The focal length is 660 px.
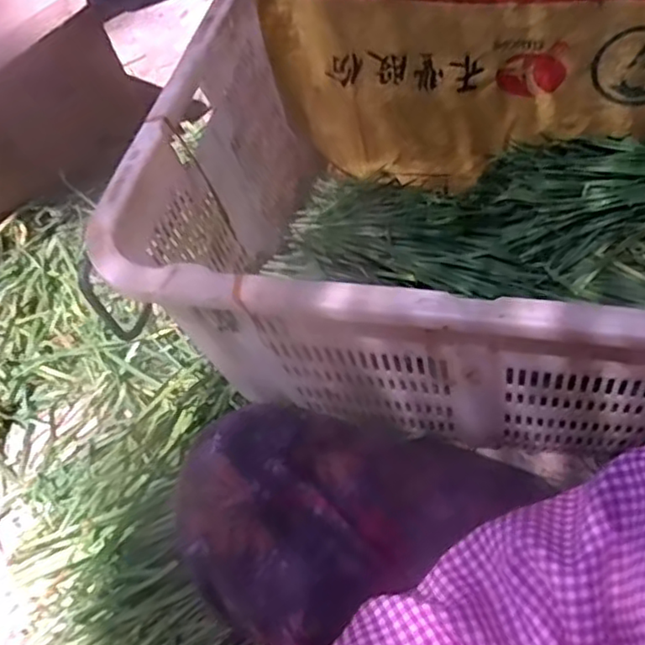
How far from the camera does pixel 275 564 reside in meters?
0.393

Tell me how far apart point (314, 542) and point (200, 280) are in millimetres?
238

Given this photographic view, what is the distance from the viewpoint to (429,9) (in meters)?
0.748

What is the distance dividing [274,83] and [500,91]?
0.968ft

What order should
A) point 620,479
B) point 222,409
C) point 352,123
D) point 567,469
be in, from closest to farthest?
point 620,479 → point 567,469 → point 222,409 → point 352,123

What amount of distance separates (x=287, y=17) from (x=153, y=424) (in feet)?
1.704

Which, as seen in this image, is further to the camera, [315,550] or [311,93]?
[311,93]

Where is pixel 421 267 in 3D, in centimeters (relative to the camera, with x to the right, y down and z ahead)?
(13.1, -7.2, 83.7)

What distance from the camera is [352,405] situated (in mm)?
723

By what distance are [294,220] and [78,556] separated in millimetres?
480

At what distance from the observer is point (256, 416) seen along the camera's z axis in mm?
425

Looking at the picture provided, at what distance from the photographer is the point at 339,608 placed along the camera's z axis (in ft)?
1.288

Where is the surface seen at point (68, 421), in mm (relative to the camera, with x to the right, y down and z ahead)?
(-321, 126, 919)

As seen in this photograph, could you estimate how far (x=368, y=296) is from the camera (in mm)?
499

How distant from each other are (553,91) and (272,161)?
379 mm

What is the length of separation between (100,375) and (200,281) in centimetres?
45.6

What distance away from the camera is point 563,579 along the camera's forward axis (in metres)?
0.298

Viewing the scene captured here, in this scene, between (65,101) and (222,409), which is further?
(65,101)

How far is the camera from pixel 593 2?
0.688 m

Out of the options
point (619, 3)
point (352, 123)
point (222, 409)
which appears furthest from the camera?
point (352, 123)

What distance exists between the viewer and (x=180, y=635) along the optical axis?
0.609 meters

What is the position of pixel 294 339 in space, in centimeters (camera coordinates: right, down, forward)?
(-2.2, 1.5, 61.4)

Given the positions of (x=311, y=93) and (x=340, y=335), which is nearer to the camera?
(x=340, y=335)
